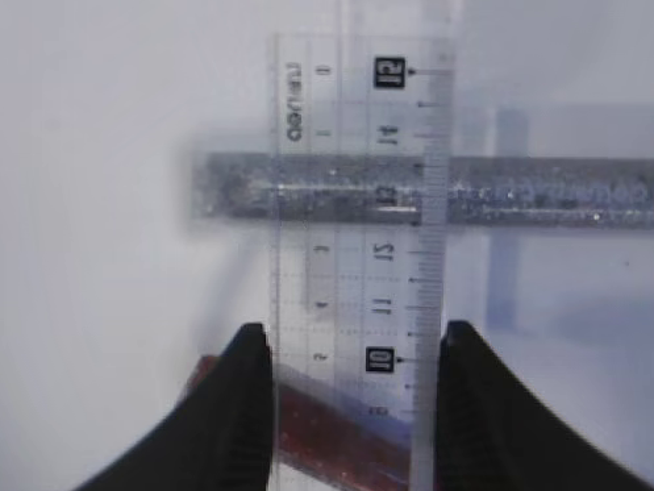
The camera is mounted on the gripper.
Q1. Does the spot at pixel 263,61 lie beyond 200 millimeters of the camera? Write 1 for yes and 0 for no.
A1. 0

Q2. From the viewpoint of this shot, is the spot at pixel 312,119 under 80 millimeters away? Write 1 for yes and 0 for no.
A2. 0

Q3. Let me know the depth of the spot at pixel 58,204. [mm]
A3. 149

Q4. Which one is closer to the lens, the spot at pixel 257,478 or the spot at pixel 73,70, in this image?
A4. spot at pixel 257,478

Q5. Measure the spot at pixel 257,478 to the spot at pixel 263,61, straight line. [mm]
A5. 79

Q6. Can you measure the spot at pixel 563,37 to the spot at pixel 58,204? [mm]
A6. 114

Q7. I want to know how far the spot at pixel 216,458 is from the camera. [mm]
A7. 78

